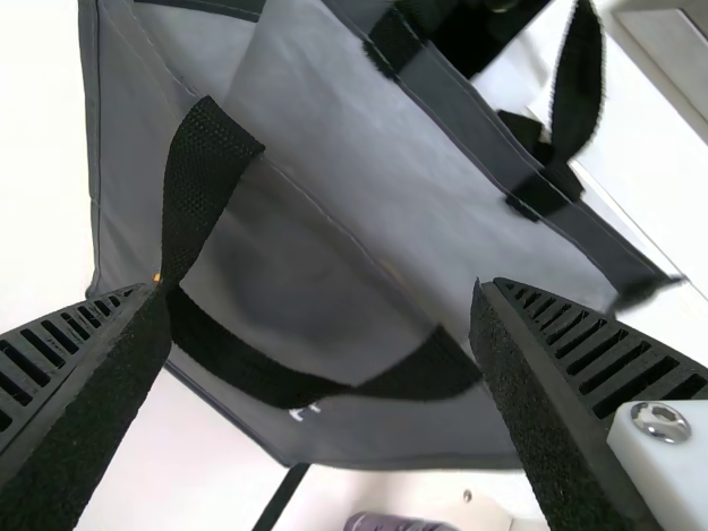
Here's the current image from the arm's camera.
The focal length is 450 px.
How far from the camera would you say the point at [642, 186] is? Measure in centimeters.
The point at [642, 186] sits about 25.5 centimeters away.
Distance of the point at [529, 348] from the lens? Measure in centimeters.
It's 8.5 centimeters away.
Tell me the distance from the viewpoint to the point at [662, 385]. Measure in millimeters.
Roughly 72 millimeters from the viewpoint.
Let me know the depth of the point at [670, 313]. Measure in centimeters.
29.9 centimeters or so.
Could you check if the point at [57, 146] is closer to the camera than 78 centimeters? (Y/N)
Y
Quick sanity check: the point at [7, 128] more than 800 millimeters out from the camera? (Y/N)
N
